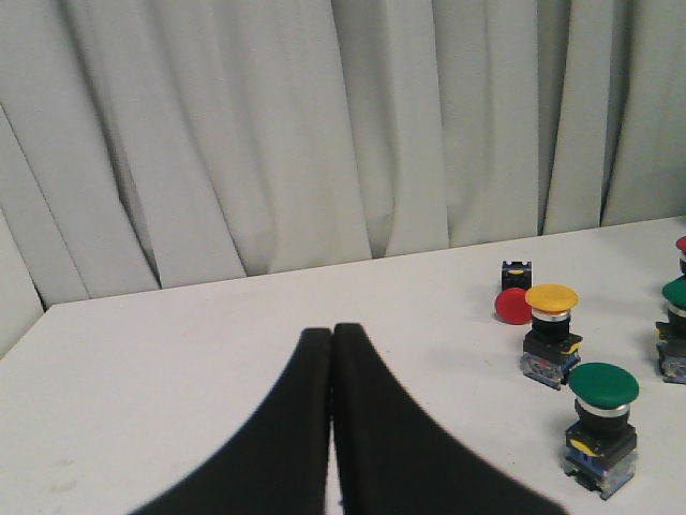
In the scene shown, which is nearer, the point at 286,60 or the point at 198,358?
the point at 198,358

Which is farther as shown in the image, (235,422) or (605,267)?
(605,267)

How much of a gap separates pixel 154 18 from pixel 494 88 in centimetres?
37.8

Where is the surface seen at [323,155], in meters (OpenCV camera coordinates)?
(-0.024, -0.093, 0.619)

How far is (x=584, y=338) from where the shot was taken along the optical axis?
1.545ft

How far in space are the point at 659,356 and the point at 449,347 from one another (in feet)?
0.543

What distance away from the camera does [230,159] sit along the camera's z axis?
24.25 inches

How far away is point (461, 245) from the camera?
69.5 cm

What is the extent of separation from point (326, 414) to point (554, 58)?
0.621 meters

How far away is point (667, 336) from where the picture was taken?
40.1cm

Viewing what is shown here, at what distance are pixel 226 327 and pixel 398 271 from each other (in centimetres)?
21.4

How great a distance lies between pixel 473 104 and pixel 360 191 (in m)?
0.167

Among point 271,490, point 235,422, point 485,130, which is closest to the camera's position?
point 271,490

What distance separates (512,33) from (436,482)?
23.73 inches

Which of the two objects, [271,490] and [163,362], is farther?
[163,362]

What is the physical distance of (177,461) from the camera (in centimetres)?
39.2

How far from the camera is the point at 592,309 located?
1.689 ft

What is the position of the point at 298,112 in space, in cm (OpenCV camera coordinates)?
(-5.1, -13.8, 59.8)

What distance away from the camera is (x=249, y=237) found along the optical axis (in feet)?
2.158

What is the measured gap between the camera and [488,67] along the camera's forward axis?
0.602 m

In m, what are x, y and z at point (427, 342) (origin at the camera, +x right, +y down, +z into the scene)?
(0.078, 0.102, 0.493)

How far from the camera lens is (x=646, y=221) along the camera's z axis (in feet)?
2.278

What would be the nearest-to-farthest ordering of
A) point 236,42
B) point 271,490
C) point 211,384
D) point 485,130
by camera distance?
1. point 271,490
2. point 211,384
3. point 236,42
4. point 485,130
